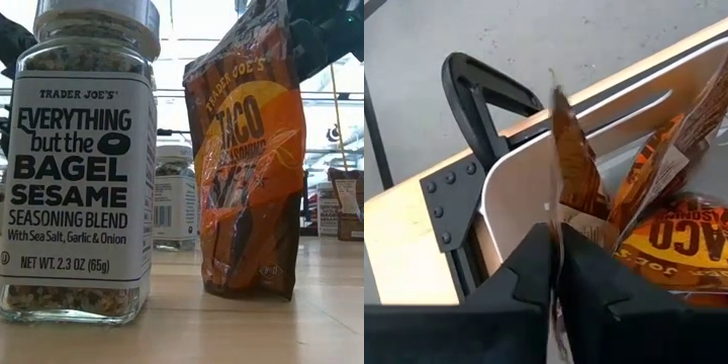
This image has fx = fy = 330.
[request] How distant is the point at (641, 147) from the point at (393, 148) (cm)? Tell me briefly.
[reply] They're about 144.6 cm apart.
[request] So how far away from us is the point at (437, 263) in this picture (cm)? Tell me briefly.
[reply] 27.0 cm or so.
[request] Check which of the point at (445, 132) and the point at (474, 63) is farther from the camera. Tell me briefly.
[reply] My answer is the point at (445, 132).
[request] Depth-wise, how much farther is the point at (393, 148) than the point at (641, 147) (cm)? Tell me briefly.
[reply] Just about 123.7 cm.
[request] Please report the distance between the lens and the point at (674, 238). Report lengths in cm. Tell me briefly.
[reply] Roughly 13.4 cm.
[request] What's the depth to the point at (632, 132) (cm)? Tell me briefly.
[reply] 18.5 cm from the camera.
